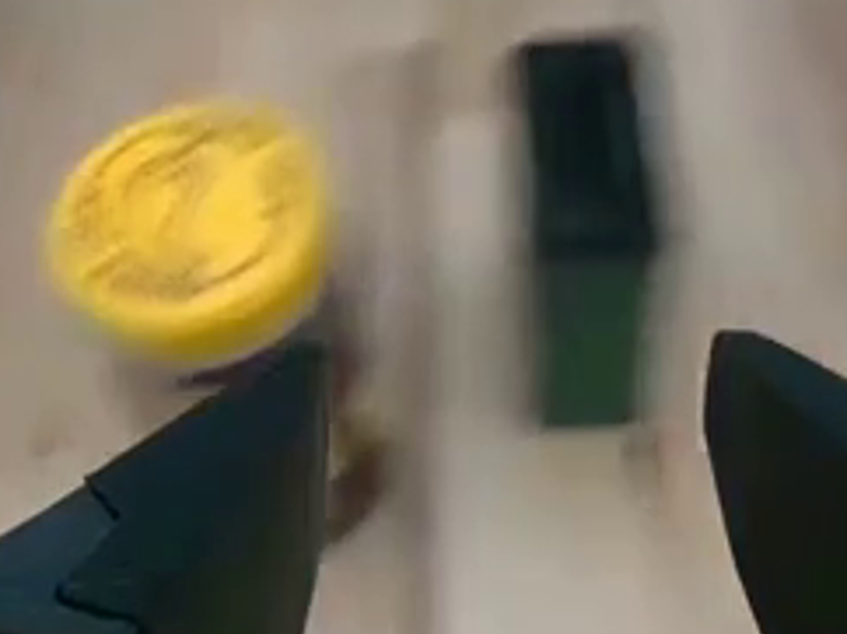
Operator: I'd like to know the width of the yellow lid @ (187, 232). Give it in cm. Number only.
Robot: 4.8
